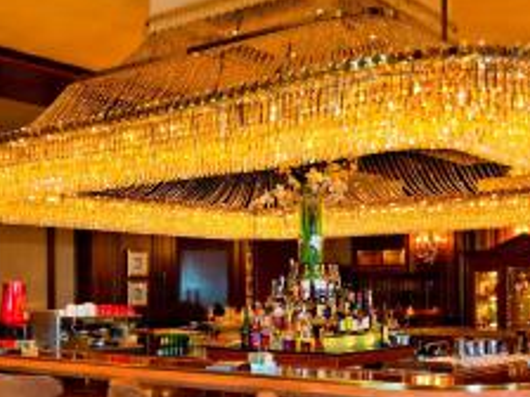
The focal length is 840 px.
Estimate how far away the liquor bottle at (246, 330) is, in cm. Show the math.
Edges: (246, 303), (246, 350)
True span: about 31.3 cm
Span in pixels = 350 - 303 = 47 px
Depth = focal length * true span / span in pixels = 840 * 31.3 / 47 = 559.4 cm
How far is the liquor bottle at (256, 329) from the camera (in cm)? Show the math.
Edges: (256, 303), (256, 350)
True span: about 30.7 cm
Span in pixels = 350 - 303 = 47 px
Depth = focal length * true span / span in pixels = 840 * 30.7 / 47 = 548.7 cm
